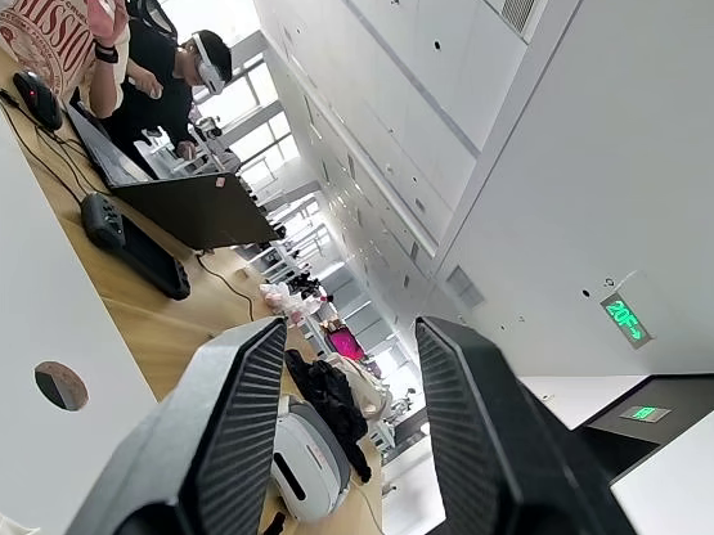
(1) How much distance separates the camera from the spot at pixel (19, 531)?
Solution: 21cm.
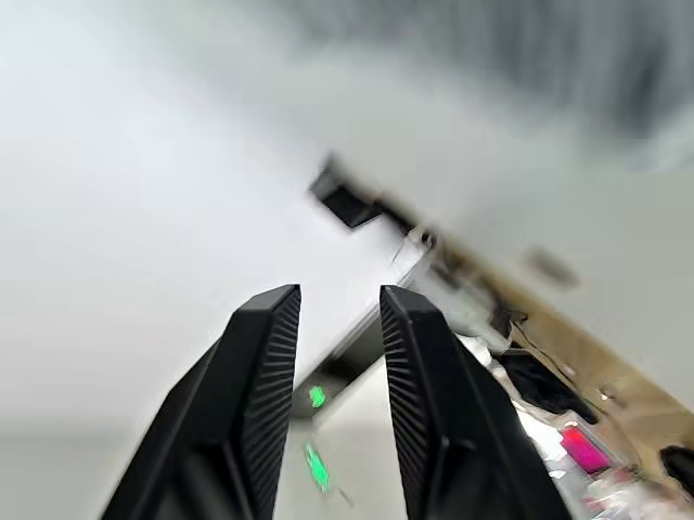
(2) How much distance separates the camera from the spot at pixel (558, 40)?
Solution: 10cm.
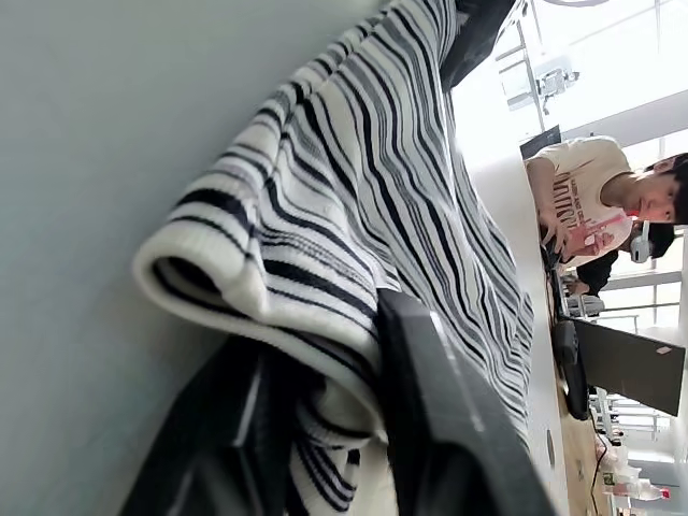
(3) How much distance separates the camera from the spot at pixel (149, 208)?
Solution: 7cm.
